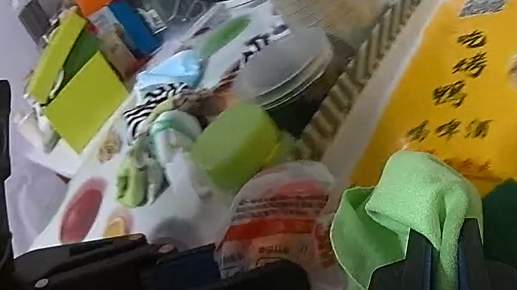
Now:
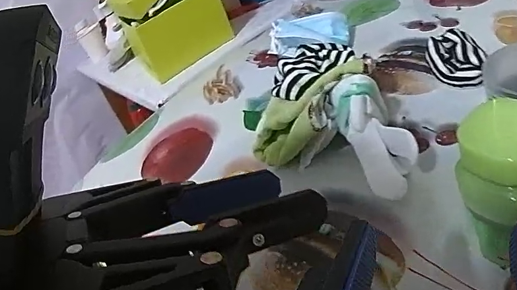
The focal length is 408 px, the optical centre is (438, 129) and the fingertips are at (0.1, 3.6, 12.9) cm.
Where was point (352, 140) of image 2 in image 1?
[168, 171]
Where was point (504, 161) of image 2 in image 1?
[209, 170]
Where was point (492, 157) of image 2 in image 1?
[207, 168]
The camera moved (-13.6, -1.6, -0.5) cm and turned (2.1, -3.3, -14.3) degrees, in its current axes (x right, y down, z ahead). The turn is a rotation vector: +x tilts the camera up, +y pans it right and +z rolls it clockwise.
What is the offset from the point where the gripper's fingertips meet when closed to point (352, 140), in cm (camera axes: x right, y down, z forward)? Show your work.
Match in image 1: (168, 171)
Lens distortion: too large to triangulate
Depth ≈ 27.8 cm
Right of the camera = (x - centre x) × depth / focal length = (352 - 438) × 27.8 / 408 = -5.9 cm
Down from the camera = (y - centre y) × depth / focal length = (140 - 129) × 27.8 / 408 = 0.7 cm
From the fingertips = (right, down, depth) - fingertips = (-5.9, 0.7, 27.8) - (0.1, 3.6, 12.9) = (-6.0, -2.9, 14.9) cm
Between the fingers? no
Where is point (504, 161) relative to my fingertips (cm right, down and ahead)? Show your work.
Match in image 1: (209, 170)
Lens distortion: too large to triangulate
Depth ≈ 19.4 cm
Right of the camera = (x - centre x) × depth / focal length = (504 - 438) × 19.4 / 408 = 3.1 cm
Down from the camera = (y - centre y) × depth / focal length = (161 - 129) × 19.4 / 408 = 1.5 cm
From the fingertips = (right, down, depth) - fingertips = (3.1, 1.5, 19.4) - (0.1, 3.6, 12.9) = (3.0, -2.1, 6.5) cm
Between the fingers? no
